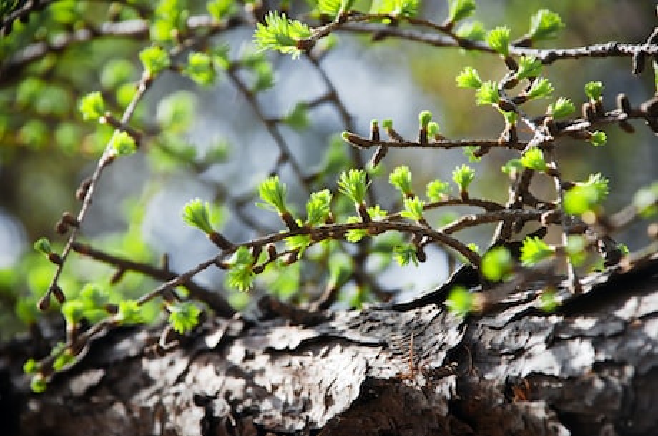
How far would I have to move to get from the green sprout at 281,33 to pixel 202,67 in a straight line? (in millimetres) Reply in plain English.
It comes to 75mm.
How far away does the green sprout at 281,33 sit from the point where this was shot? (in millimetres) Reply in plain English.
Depth: 291mm.
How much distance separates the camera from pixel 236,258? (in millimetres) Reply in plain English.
The depth is 298mm.
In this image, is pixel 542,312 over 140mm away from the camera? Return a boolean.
true
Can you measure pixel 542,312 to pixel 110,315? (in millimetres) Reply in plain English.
Estimated: 135mm.
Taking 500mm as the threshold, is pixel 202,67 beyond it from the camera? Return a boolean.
false
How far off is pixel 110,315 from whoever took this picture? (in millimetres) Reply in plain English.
It's roughly 335mm from the lens.
